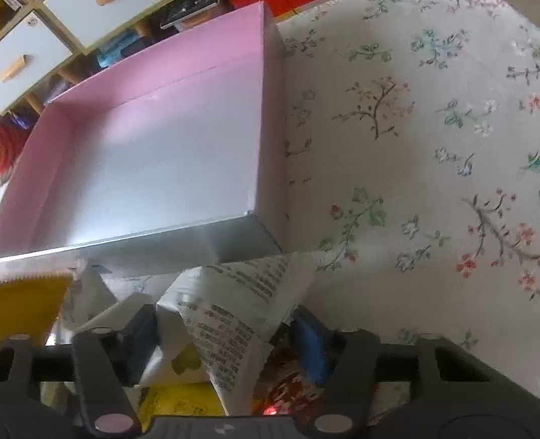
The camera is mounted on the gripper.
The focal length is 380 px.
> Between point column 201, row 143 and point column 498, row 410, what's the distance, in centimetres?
approximately 24.4 cm
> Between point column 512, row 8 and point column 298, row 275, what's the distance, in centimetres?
approximately 26.8 cm
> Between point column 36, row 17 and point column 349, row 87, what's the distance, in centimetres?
approximately 92.4 cm
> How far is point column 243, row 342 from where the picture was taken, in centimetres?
approximately 12.0 cm
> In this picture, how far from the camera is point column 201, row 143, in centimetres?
approximately 26.1 cm
